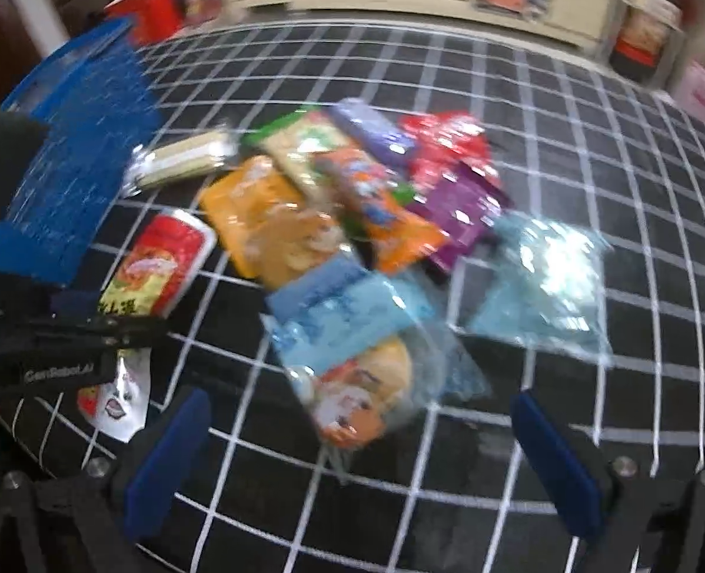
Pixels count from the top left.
The pale blue packet at pixel (546,287): more than 40 cm from the lens or not? (Y/N) N
the depth at the blue basket at pixel (70,168), in cm? The blue basket at pixel (70,168) appears at a camera distance of 21.0 cm.
Please tell me the depth of pixel (442,315) as seen from the camera. I need it in cm. The distance from the camera to pixel (442,315) is 20.1 cm.
Is pixel (389,92) less than 20 cm from the camera? (Y/N) N
The blue basket at pixel (70,168) is how far from the pale blue packet at pixel (546,287), in cm? Straight-line distance, the pale blue packet at pixel (546,287) to the blue basket at pixel (70,168): 34.1 cm.
Depth estimate for pixel (98,247), please. I need it in cm. Pixel (98,247) sits 24.9 cm from the camera.
Please tell me the depth of the blue-wrapped cake packet at pixel (359,357) as seen from the camera. I need it in cm. From the viewpoint of this photo, the blue-wrapped cake packet at pixel (359,357) is 15.6 cm away.
Find how much deeper pixel (183,13) is than pixel (335,187) in this image. I need it in cm. Pixel (183,13) sits deeper in the scene than pixel (335,187), by 125.2 cm.
